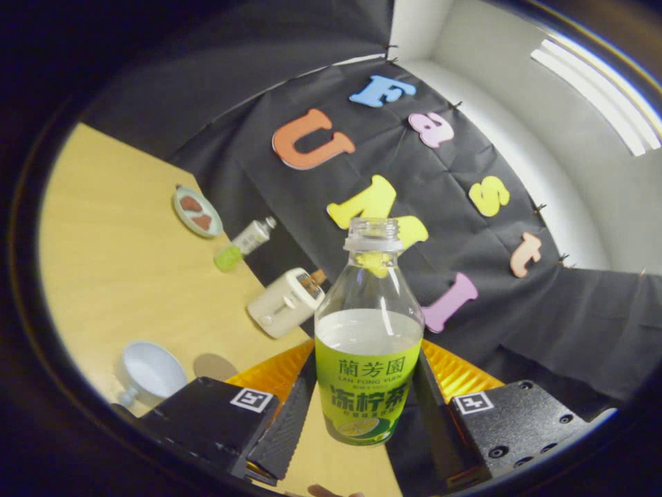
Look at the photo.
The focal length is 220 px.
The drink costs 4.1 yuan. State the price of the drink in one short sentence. The drink costs 4.1 yuan.
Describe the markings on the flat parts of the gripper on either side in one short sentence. Each side has a square black-and-white marker on it.
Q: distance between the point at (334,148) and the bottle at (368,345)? Estimated: 90.8 cm.
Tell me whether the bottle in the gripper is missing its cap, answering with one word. Yes
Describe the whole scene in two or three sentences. A gripper with black and orange fingers holds a clear, uncapped bottle with a green label. Behind it, a light wooden table holds a few objects, including a plate, a white appliance and a pale bowl. Colourful letters hang on a dark cloth backdrop, with a pale wall and a bright light beyond.
